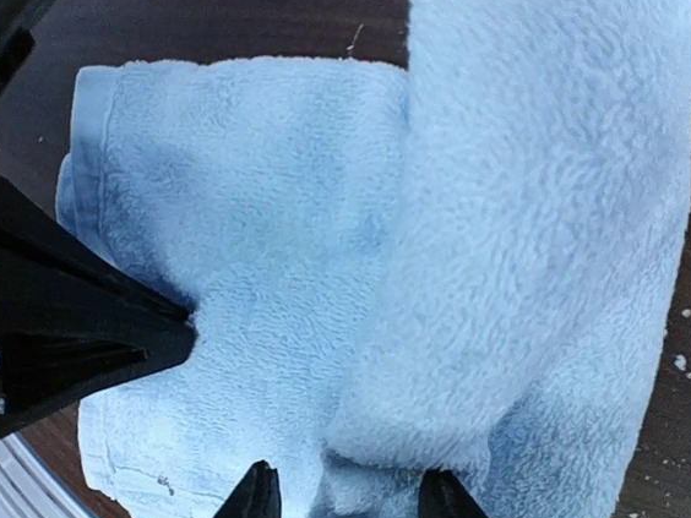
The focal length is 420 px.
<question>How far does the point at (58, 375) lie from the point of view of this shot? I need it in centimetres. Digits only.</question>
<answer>9.8</answer>
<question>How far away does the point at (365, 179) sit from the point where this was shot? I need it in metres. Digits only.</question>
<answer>0.105</answer>
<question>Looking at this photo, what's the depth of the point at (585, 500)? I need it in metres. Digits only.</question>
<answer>0.089</answer>
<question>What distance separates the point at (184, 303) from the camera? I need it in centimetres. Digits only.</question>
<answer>12.4</answer>
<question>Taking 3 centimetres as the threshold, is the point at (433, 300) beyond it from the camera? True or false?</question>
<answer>True.</answer>
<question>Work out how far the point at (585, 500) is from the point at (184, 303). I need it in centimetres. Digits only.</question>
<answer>13.4</answer>
